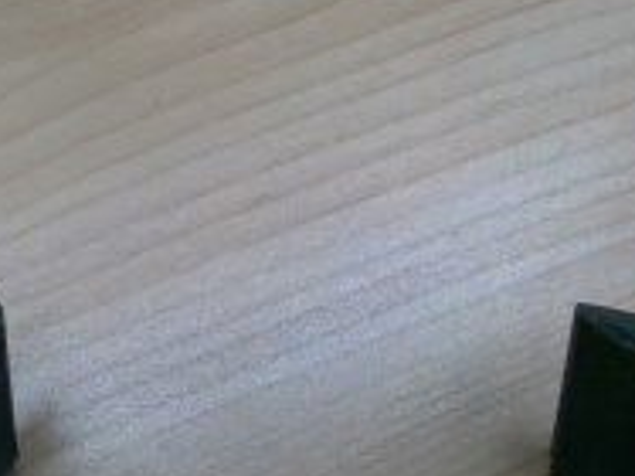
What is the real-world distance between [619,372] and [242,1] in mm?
106

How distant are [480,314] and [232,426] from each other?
4.3 cm

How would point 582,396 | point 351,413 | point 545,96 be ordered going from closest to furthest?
point 582,396 < point 351,413 < point 545,96

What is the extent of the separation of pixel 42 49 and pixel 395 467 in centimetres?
10.1

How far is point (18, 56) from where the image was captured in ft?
0.457

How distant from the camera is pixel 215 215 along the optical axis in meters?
0.124

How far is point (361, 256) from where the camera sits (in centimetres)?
12.3

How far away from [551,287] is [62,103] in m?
0.091

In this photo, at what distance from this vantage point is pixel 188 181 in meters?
0.127

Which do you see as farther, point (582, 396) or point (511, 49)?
point (511, 49)

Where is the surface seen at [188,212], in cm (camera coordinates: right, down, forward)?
(-2.2, -0.4, 12.4)

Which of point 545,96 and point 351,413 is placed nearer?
point 351,413

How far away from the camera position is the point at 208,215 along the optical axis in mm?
124

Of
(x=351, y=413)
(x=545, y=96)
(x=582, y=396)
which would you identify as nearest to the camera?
(x=582, y=396)

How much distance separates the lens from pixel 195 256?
0.119m

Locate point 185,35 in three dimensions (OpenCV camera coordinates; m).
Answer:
(-0.026, -0.040, 0.147)

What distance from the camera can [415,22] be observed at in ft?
0.510

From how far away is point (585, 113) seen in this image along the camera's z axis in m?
0.146

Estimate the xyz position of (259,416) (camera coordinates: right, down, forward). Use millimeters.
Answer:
(-9, 26, 105)

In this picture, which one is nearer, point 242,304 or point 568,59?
point 242,304

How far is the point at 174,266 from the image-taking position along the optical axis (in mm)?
118

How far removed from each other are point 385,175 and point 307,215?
1.6 cm

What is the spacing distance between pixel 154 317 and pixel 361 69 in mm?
65
